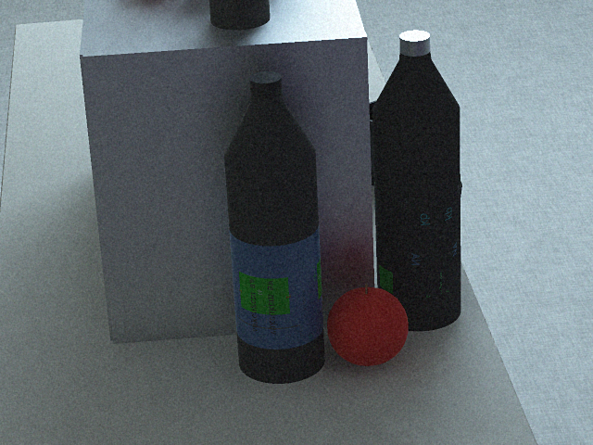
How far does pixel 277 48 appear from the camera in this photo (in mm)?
1715

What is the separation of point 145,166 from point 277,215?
163mm

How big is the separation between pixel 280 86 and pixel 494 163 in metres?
2.66

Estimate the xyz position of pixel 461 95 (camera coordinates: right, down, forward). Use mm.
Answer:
(436, -336, 4664)

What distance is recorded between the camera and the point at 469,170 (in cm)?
425.1

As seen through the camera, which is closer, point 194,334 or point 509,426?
point 509,426

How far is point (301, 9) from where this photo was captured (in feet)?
5.89

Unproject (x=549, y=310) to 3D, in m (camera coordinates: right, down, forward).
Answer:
(0.521, 0.180, 3.635)

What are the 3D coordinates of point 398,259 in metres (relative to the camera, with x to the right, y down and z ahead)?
(0.105, 0.037, 1.811)

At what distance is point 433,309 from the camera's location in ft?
6.01

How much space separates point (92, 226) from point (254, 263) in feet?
1.44

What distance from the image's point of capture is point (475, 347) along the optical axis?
1809 mm

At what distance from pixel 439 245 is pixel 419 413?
0.19 meters

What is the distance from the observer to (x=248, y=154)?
166.4 centimetres

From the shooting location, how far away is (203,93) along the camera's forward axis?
1.73 m

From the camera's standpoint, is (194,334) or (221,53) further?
(194,334)

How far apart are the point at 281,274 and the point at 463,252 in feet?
7.22

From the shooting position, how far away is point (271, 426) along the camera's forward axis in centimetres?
169.5

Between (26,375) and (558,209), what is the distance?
7.905 feet

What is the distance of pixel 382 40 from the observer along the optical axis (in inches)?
198.70
